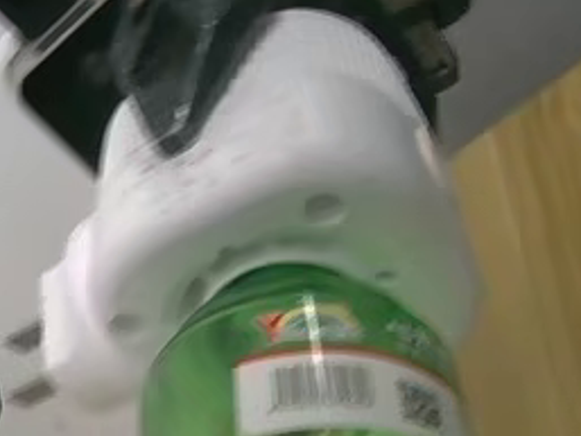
Q1. Estimate, in the real 3D scene, the distance from pixel (x=238, y=32) to pixel (x=383, y=59). [cm]
A1. 2.2 centimeters.

Q2. What's the distance from my viewpoint to pixel (x=399, y=254) in cm?
A2. 12.3 centimeters.

Q3. Range to pixel (x=197, y=242) in cm?
A3. 11.7 centimeters.

Q4. what depth is pixel (x=344, y=333) at
[cm]
A4. 10.6 centimeters.

Q5. Given pixel (x=428, y=10) and pixel (x=383, y=59), return the one closer to the camera.
A5. Pixel (x=383, y=59).

